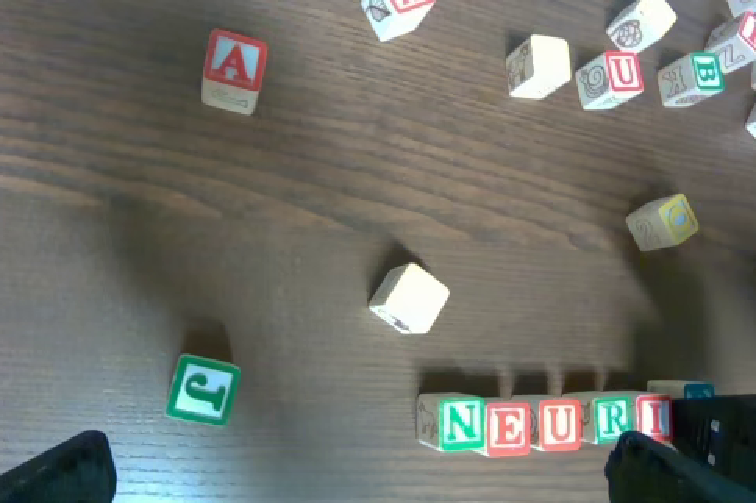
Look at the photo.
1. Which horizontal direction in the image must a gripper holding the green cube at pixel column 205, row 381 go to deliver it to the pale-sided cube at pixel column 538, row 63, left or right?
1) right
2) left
1) right
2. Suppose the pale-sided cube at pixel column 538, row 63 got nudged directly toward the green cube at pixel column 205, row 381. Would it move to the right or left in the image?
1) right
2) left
2) left
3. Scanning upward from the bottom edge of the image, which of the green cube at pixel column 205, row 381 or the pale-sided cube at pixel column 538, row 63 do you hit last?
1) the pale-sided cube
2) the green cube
1) the pale-sided cube
